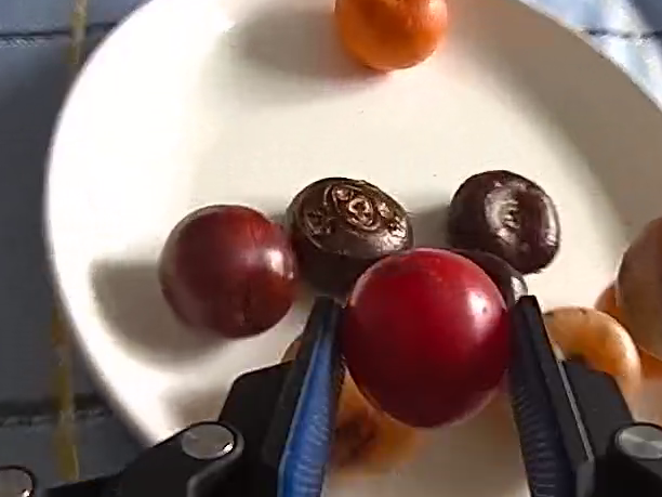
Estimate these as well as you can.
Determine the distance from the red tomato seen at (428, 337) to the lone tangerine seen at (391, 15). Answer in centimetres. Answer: 18.0 centimetres
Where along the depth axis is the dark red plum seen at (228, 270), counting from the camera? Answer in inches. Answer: 6.8 inches
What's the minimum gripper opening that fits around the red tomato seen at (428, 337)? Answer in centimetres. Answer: 2.9 centimetres
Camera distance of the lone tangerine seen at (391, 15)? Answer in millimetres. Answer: 264 millimetres
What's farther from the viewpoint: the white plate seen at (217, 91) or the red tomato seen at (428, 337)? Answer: The white plate
